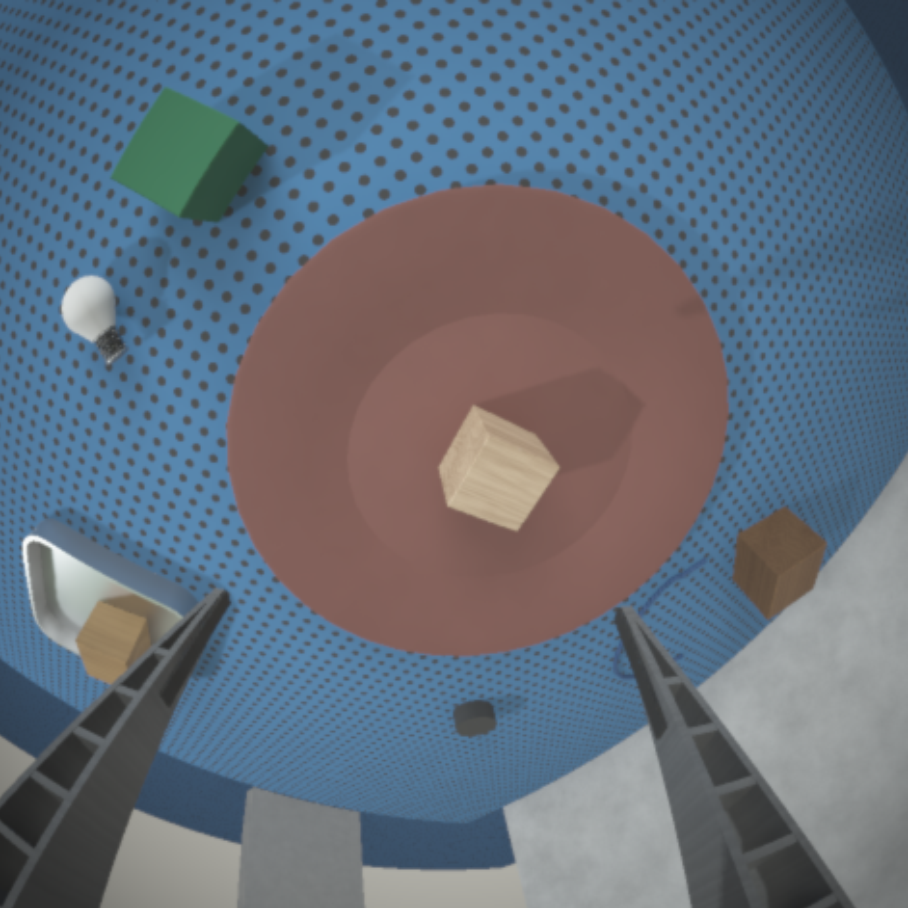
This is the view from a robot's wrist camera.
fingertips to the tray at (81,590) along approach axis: 0.09 m.
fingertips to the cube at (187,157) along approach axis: 0.06 m.
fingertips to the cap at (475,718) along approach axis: 0.13 m.
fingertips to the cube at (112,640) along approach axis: 0.07 m.
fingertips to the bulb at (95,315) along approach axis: 0.07 m.
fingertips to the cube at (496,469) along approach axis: 0.09 m.
